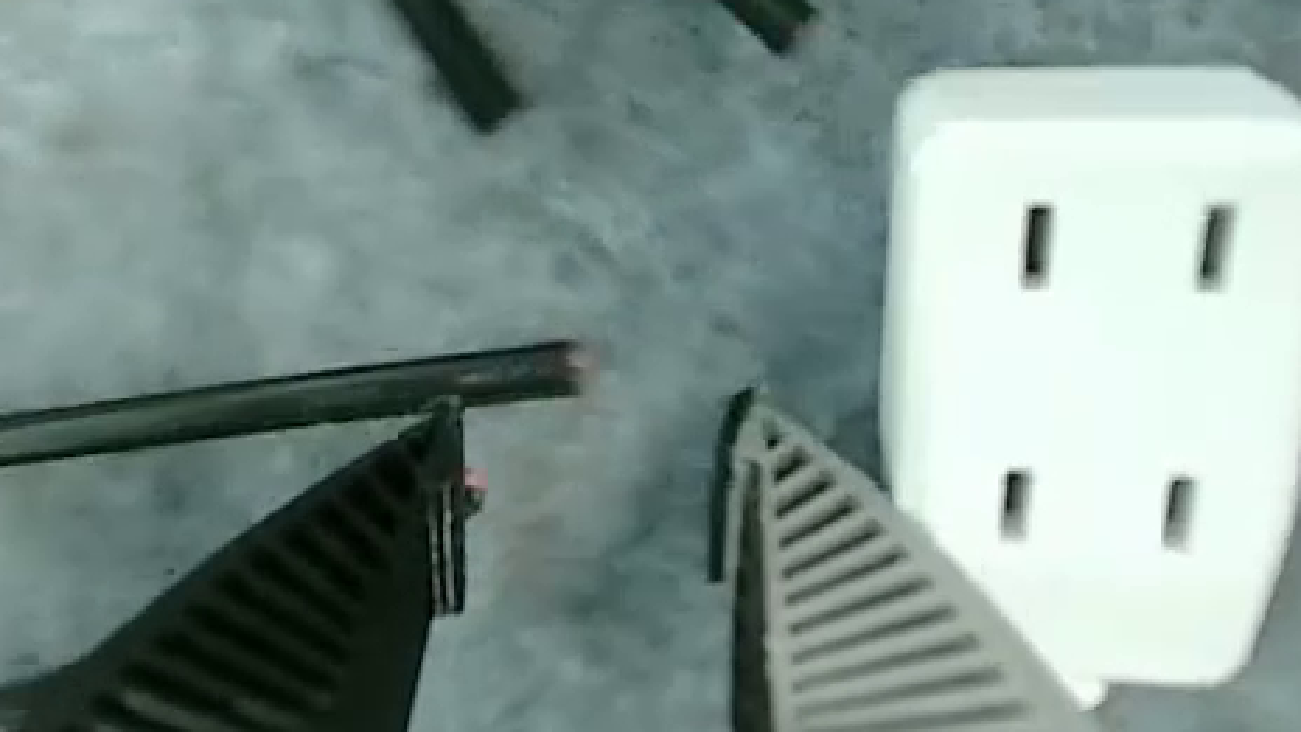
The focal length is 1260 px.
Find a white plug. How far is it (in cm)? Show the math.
Pixel: (1114, 239)
Edge pixels: (1094, 684), (1129, 68)
Span in the image = √((1129 - 1094)² + (684 - 68)²) = 617 px
Real span ≈ 5.3 cm
Distance = focal length × real span / span in the image = 1260 × 5.3 / 617 = 10.8 cm
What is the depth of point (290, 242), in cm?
13.0
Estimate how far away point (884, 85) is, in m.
0.112
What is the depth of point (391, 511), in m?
0.114
